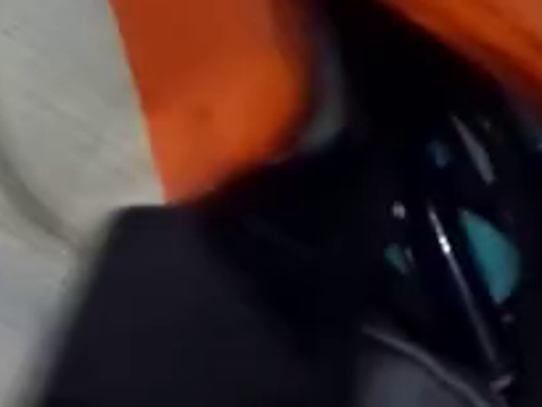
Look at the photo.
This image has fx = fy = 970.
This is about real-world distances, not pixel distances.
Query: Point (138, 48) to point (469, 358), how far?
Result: About 10.5 centimeters
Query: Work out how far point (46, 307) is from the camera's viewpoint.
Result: About 28.1 centimeters
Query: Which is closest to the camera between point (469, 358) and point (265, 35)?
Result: Point (265, 35)
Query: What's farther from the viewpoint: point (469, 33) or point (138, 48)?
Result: Point (138, 48)
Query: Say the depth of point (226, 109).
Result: About 20.6 centimeters
